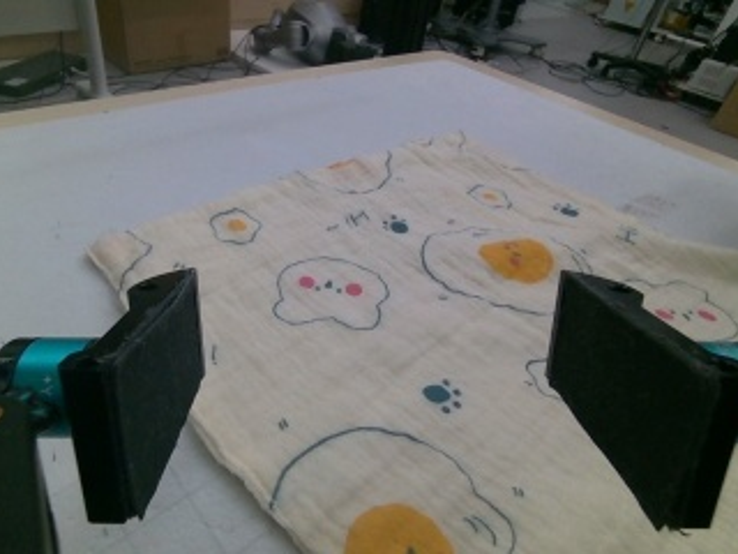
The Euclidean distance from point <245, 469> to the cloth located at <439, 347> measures 0.10 m.
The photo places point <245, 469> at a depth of 0.16 m.
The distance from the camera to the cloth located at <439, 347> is 0.22 m.
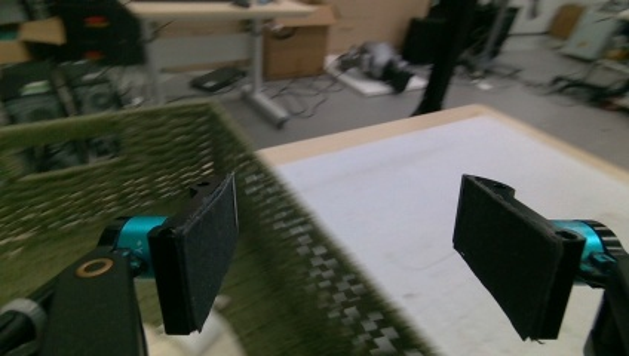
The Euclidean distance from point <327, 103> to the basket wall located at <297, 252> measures 2.09 m.
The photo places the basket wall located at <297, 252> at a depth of 0.24 m.
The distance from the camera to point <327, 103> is 2.24 m.
